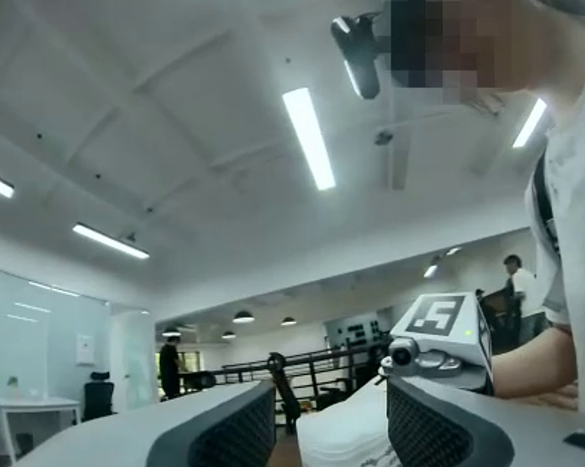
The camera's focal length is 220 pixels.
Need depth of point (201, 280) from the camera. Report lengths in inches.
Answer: 159.1 in
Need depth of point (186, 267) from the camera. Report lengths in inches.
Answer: 169.2 in
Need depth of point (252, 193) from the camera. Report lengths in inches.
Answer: 148.6 in
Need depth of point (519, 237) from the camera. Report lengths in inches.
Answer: 136.6 in
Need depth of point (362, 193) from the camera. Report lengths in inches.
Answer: 146.6 in
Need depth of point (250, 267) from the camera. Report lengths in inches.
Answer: 149.8 in
